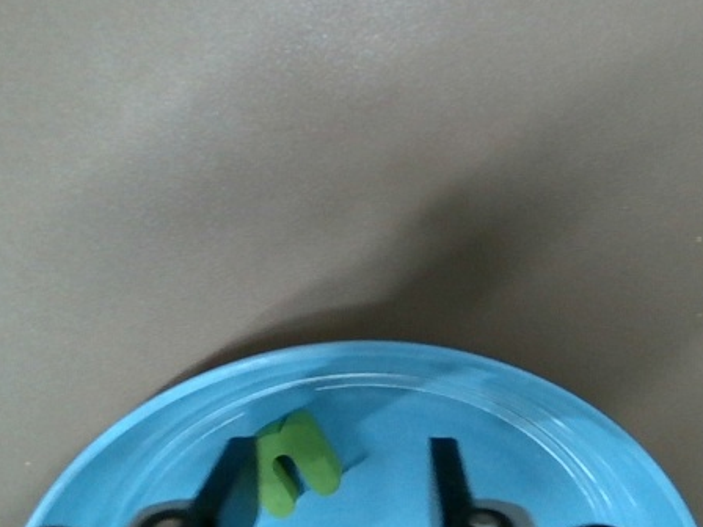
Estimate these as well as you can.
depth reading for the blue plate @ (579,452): 16.5 cm
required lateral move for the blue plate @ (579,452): right
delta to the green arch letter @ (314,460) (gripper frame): left 0.8 cm, then up 0.1 cm, then forward 0.2 cm
